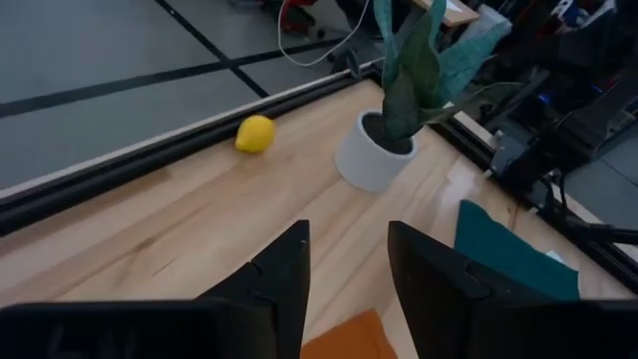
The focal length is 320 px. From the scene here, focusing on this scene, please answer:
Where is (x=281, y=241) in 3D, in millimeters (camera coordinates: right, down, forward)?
(-11, 16, 88)

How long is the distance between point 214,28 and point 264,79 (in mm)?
571

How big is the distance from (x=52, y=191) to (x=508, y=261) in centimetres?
56.4

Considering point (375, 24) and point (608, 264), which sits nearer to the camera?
point (608, 264)

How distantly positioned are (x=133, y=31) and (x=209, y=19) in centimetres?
60.7

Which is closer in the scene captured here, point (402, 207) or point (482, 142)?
point (402, 207)

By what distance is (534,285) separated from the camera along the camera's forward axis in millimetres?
473

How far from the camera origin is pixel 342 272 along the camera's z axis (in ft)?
1.17

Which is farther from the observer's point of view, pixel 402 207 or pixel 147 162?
pixel 402 207

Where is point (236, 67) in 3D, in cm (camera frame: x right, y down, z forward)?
(-53.3, -73.0, 203.5)

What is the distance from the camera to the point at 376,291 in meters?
0.36

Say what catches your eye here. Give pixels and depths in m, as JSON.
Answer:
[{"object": "lemon", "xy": [255, 135], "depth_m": 0.392}]

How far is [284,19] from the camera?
2643mm

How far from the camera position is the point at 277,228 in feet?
1.17

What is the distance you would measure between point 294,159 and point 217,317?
0.41 meters

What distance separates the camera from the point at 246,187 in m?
0.37

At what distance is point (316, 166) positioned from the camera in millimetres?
449

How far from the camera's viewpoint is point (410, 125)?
0.39 meters
